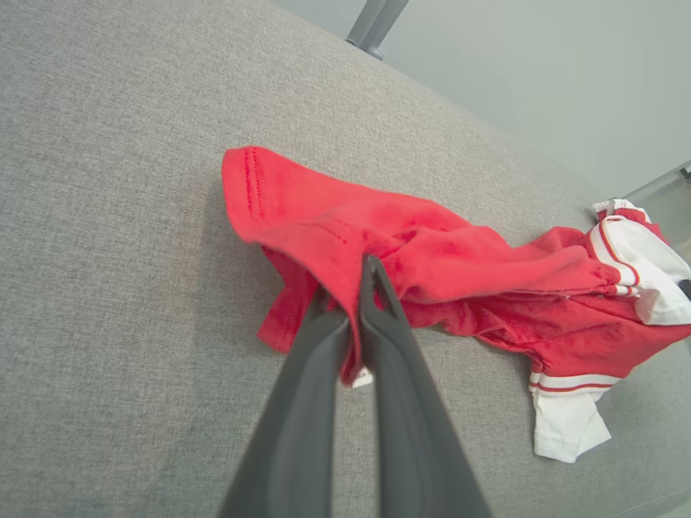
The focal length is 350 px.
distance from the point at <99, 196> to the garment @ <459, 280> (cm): 19.0
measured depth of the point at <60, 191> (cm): 16.2
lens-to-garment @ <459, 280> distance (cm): 19.5
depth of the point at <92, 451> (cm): 13.8
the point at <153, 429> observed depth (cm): 15.0
